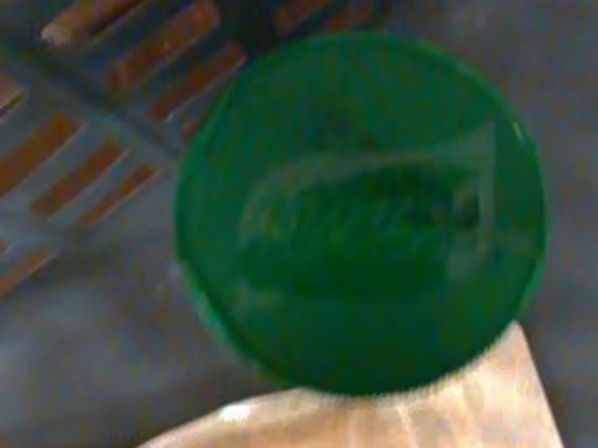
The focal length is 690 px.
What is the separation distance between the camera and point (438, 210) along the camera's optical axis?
0.378ft

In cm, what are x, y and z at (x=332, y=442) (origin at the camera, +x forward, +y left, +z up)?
(18.8, -0.9, -6.0)

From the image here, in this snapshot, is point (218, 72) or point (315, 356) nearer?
point (315, 356)

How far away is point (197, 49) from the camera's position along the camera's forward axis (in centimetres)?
14.6

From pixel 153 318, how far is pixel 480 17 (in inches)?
5.01

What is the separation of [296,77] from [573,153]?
10.7cm

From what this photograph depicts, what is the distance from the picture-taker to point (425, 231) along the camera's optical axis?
0.379 feet

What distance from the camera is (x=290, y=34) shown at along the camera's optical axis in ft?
0.546

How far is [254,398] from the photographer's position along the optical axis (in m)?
0.195

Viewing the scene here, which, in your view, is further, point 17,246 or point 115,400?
point 115,400

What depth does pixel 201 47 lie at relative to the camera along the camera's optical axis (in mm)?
146

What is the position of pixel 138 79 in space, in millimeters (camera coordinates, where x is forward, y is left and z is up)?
(142, 33, 30)

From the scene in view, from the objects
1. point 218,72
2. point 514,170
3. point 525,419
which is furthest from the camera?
point 525,419

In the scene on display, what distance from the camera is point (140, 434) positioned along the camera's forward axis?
19.9cm

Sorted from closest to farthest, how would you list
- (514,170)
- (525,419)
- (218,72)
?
1. (514,170)
2. (218,72)
3. (525,419)

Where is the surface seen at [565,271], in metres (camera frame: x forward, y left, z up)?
(0.192, -0.075, -0.013)

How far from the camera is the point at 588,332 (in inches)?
7.50

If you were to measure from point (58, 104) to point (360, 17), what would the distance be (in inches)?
3.39

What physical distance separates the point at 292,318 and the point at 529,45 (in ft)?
0.389

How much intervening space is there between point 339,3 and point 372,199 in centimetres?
7.1

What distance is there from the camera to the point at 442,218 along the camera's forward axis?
0.378 ft

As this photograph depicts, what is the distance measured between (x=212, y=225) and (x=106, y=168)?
0.188ft

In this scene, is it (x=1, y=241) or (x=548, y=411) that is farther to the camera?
(x=548, y=411)
